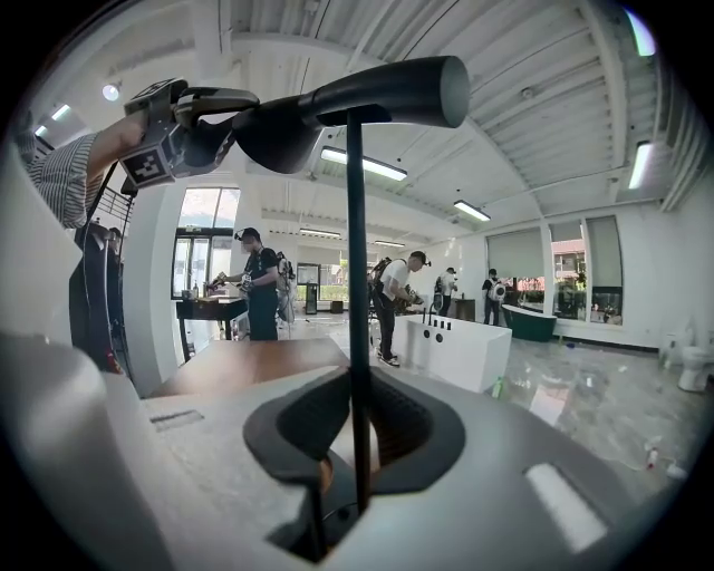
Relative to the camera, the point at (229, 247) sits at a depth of 16.3ft.
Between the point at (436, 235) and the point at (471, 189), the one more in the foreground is the point at (471, 189).
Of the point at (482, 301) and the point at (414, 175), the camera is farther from the point at (482, 301).
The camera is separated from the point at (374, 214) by 13.5ft.
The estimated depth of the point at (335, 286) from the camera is 17.4ft.
